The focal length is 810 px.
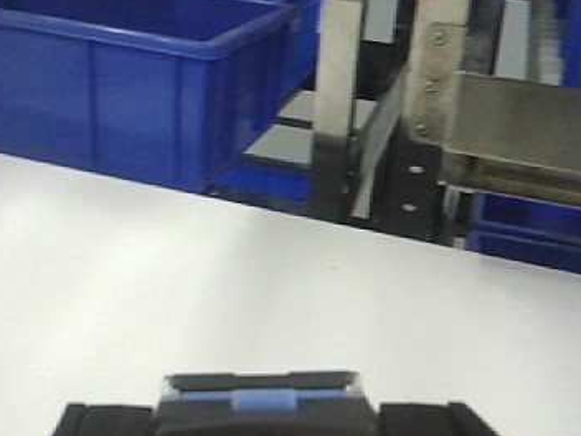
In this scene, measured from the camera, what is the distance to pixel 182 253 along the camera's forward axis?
0.740 meters

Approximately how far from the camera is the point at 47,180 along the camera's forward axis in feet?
2.695

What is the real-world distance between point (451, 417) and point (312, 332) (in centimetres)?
55.5

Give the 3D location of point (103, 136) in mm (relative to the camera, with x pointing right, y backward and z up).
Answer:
(-209, -906, 91)

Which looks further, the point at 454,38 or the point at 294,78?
the point at 294,78

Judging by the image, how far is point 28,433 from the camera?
0.560 metres

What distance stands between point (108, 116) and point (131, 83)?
0.164 ft

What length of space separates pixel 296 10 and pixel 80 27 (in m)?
0.364

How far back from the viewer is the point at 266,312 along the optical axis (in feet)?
2.241

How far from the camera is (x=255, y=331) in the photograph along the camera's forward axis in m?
0.665

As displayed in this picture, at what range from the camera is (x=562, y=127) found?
67.2 centimetres

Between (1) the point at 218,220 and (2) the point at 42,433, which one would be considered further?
(1) the point at 218,220

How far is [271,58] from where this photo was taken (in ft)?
3.488

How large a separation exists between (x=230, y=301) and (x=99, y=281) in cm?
11.5

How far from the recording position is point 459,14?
2.525 feet

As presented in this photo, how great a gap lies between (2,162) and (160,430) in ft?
2.610

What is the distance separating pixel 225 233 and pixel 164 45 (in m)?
0.213

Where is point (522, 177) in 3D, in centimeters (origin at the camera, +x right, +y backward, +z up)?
(20.2, -72.0, 3.5)

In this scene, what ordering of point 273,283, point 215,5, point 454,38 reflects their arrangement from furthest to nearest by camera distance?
point 215,5
point 454,38
point 273,283

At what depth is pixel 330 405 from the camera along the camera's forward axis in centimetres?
11.5

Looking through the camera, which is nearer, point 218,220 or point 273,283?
point 273,283

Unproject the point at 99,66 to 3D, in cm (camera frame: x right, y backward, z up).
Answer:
(-20.4, -87.2, 16.1)

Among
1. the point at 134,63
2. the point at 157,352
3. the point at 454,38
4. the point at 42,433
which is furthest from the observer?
the point at 134,63
